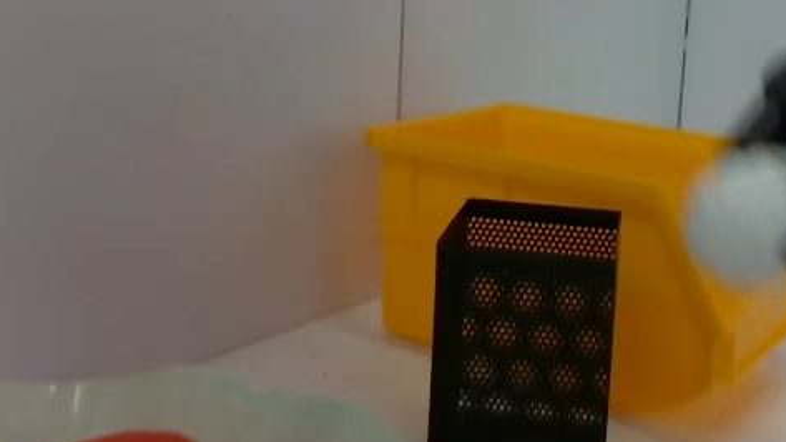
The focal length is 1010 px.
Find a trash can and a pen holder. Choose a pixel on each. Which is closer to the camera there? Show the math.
Trash can: at (545, 198), depth ≈ 49.8 cm
Pen holder: at (520, 349), depth ≈ 39.4 cm
Compare the depths: 39.4 < 49.8
Closer: pen holder
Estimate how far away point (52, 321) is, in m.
0.453
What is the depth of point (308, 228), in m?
0.576
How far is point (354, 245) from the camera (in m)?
0.612
